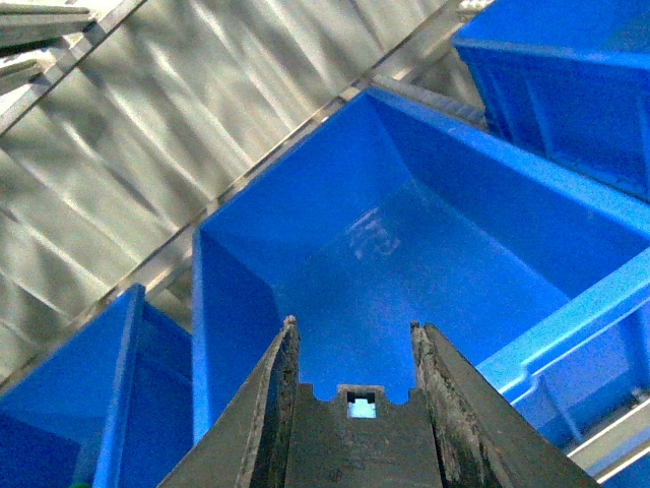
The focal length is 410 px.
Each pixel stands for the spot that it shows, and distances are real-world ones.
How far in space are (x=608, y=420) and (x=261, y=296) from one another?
0.450 m

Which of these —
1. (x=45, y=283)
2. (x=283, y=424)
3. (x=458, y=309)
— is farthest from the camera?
(x=45, y=283)

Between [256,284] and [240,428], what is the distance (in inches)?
22.61

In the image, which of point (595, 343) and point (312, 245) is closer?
point (595, 343)

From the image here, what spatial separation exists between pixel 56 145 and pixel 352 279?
0.723m

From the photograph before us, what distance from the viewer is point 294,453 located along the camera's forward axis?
0.247 ft

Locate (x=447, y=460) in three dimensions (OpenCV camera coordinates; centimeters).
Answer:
(2.3, 3.9, 7.4)

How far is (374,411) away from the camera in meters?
0.082

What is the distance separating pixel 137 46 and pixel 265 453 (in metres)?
0.959

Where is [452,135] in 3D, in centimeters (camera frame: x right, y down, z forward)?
(13.4, -11.9, 42.3)

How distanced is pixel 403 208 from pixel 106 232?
74.3 centimetres

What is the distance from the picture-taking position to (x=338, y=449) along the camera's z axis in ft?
0.247

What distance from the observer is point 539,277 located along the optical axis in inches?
16.35

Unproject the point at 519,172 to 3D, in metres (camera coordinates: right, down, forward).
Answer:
(0.152, -0.060, 0.313)

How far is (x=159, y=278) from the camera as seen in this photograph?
100.1 centimetres

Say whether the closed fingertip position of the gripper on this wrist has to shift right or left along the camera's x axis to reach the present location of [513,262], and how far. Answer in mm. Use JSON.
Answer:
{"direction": "right", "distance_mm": 204}

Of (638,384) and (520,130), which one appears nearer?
(638,384)

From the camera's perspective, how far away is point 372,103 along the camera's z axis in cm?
60.1

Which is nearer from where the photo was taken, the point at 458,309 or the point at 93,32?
the point at 458,309

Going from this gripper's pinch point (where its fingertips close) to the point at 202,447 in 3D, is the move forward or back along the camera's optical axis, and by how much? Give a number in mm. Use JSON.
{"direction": "back", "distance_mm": 38}

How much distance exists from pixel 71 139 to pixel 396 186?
27.76 inches

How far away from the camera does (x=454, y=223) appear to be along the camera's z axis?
0.551 meters

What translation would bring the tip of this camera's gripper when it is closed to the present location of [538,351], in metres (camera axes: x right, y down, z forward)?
(0.094, 0.026, 0.091)

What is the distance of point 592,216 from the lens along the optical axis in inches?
9.78

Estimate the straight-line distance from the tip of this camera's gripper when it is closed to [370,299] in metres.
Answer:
0.454

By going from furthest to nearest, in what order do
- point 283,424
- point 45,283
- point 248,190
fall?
1. point 45,283
2. point 248,190
3. point 283,424

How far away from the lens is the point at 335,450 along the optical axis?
75 millimetres
